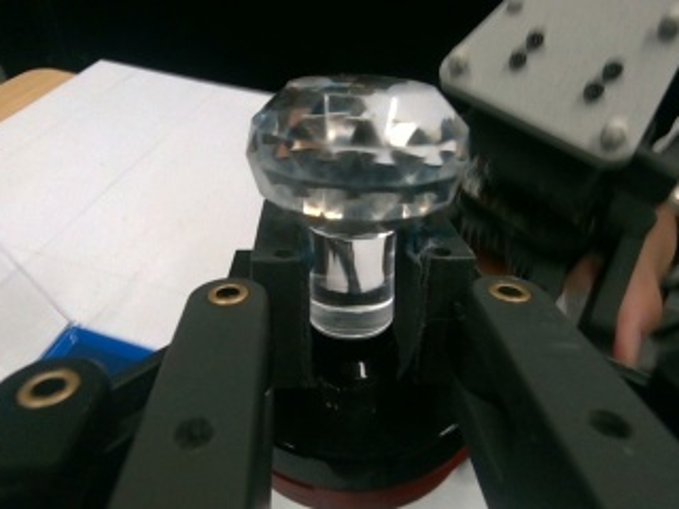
Between point column 96, row 350 and the faceted crystal knob seen at column 357, row 132, the greater distance from the camera belongs to point column 96, row 350.
The image puts point column 138, row 92 at a depth of 47.6 cm.
Straight-line distance, point column 138, row 92 to the faceted crystal knob seen at column 357, row 132: 47.3 cm.
As for point column 281, row 361 and point column 7, row 85, the farther away is point column 7, row 85.
Along the camera's viewing axis, point column 223, row 365 is 6.1 cm out.
From the lens, point column 300, row 204 is about 8.6 cm away.
Seen from the camera, point column 412, row 321 lies at a depth of 9.3 cm.
A string stretched from point column 281, row 361 to point column 412, row 321 would measure 2.7 cm.
